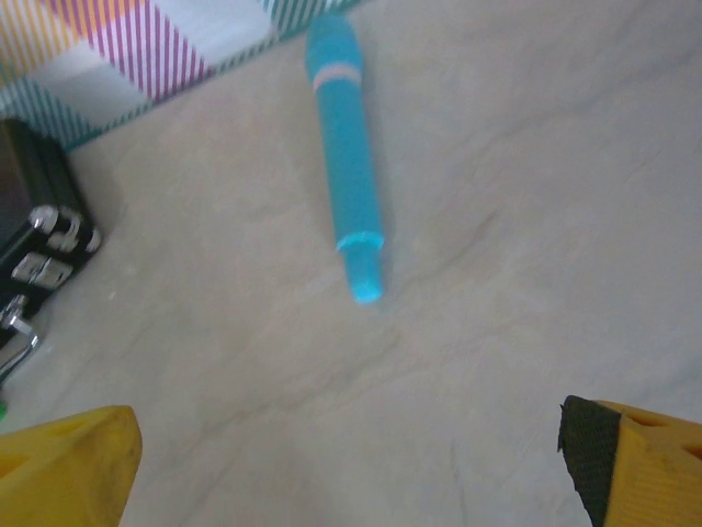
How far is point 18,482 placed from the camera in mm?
62

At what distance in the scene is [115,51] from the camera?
1.425 ft

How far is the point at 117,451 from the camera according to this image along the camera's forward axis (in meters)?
0.09

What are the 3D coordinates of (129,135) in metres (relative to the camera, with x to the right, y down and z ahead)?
(-0.238, -0.143, 0.473)

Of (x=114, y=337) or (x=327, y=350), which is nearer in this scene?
(x=327, y=350)

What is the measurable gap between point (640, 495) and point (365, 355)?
0.20 metres

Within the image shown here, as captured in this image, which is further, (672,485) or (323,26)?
(323,26)

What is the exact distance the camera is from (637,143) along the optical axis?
249 mm

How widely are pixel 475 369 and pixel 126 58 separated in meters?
0.45

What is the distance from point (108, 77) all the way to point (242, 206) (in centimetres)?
24.9

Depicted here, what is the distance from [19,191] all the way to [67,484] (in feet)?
1.37

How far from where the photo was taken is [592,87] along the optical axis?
272 mm

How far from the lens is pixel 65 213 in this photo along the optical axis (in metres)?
0.39

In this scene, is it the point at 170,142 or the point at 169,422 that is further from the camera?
the point at 170,142

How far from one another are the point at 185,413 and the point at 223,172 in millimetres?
205

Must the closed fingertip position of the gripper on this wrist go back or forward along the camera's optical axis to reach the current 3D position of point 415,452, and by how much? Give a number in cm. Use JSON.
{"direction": "forward", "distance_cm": 14.6}

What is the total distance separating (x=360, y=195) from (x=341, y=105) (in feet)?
0.25

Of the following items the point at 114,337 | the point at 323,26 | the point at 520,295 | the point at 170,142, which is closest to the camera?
the point at 520,295

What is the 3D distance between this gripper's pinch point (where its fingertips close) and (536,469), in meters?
0.17

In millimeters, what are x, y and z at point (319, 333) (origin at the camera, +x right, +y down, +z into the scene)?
(-18, 46, 290)

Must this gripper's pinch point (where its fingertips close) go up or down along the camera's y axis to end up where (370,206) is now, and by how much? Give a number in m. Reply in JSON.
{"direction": "up", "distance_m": 0.073}

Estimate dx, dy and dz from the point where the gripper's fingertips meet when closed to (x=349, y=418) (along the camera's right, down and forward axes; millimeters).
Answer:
(1, 58, 168)

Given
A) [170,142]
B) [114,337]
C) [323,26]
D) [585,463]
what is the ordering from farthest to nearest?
[170,142] > [114,337] > [323,26] > [585,463]

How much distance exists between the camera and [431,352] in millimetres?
255

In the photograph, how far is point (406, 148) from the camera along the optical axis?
31.4 cm

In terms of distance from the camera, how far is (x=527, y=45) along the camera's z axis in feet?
1.00

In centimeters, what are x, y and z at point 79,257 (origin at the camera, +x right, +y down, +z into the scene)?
(-25.4, -0.7, 40.7)
